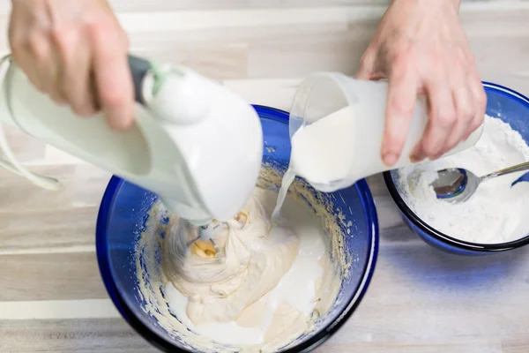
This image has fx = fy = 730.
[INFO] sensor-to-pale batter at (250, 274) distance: 68.3 centimetres
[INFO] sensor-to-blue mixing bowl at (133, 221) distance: 66.7 centimetres
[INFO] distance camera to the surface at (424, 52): 57.6 centimetres
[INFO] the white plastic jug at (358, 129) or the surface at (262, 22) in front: the white plastic jug at (358, 129)
